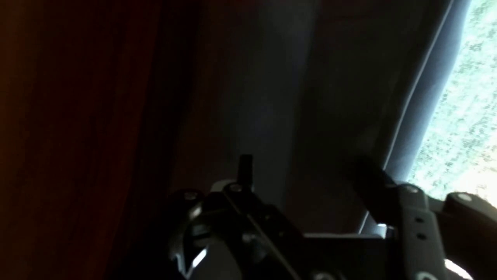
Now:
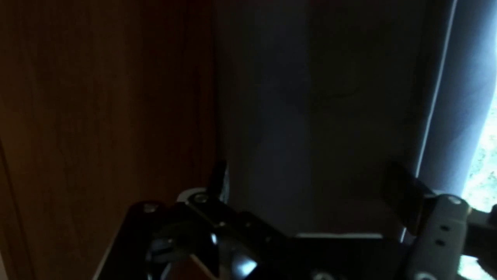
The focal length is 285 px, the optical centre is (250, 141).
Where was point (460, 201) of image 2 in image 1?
on the gripper
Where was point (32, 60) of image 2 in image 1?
out of view
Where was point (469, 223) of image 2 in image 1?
on the gripper
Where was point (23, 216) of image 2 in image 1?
out of view
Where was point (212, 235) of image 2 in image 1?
on the gripper
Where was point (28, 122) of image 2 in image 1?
out of view
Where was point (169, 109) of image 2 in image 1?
[79, 60]
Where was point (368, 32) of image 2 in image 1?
out of view
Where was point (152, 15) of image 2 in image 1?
out of view
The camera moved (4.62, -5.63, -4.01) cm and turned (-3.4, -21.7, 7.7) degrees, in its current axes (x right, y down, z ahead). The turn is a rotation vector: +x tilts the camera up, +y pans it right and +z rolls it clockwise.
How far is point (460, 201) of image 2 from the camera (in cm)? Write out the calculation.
In image 1: it moves with the camera, so can't triangulate
Depth by eye ≈ 11.4 cm
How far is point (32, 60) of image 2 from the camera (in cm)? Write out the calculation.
In image 1: out of view, so can't triangulate
Depth by eye ≈ 39.3 cm
